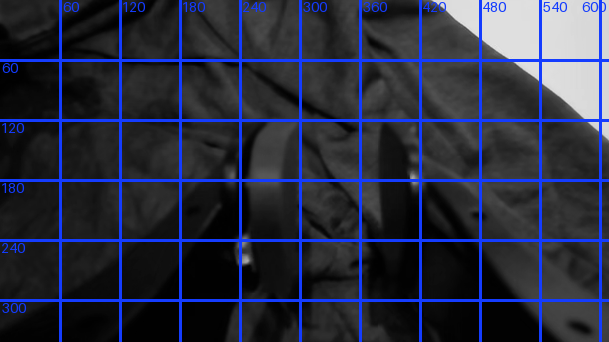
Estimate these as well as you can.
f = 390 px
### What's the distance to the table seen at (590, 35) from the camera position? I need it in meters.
The picture puts the table seen at (590, 35) at a depth of 0.186m.

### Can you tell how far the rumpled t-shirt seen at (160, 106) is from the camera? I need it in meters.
The camera sees the rumpled t-shirt seen at (160, 106) at a depth of 0.234m.

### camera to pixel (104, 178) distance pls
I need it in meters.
Pixel (104, 178) sits 0.222m from the camera.

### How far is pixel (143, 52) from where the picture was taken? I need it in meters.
In this image, the depth of pixel (143, 52) is roughly 0.247m.

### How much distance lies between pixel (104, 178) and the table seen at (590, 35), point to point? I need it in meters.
The table seen at (590, 35) lies at a distance from pixel (104, 178) of about 0.264m.

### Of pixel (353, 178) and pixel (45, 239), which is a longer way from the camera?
Between pixel (353, 178) and pixel (45, 239), the one lying at greater depth is pixel (45, 239).

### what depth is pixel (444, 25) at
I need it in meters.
Measured from the camera, pixel (444, 25) is 0.201m away.

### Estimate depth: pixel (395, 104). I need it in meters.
Pixel (395, 104) is at a depth of 0.198m.

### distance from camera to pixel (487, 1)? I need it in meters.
Looking through the camera, pixel (487, 1) is about 0.204m away.

